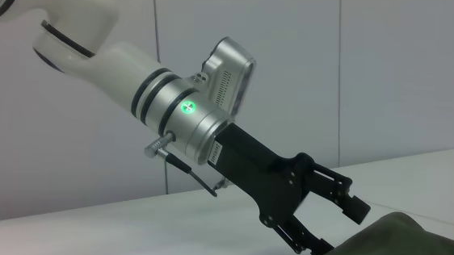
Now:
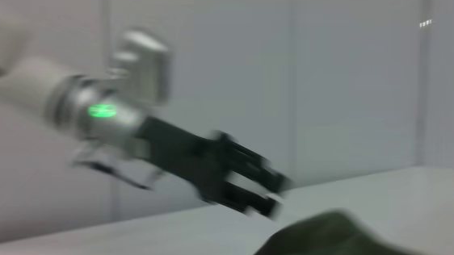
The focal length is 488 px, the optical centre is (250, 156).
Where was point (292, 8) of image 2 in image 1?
out of view
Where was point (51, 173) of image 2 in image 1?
[106, 148]
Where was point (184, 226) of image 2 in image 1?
[233, 202]
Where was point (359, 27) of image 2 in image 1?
[411, 2]
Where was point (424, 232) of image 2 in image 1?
out of view
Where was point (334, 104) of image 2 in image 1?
[384, 82]
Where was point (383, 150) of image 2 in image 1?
[434, 130]
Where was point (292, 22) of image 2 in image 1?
out of view
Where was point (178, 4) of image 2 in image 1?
out of view
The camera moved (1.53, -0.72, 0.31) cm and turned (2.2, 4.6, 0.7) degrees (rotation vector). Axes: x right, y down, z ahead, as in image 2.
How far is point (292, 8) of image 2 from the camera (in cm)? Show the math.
Same point in image 1: out of view, so can't triangulate
Depth by eye ≈ 104.6 cm
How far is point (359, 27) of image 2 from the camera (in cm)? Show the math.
Same point in image 1: (411, 2)
Lens distortion: small
Without the rotation = (411, 2) rotated by (-2.2, -4.6, -0.7) degrees = (365, 24)
Disparity in x = 365 - 359 = 6 px, too small to triangulate
Depth by eye ≈ 115.0 cm
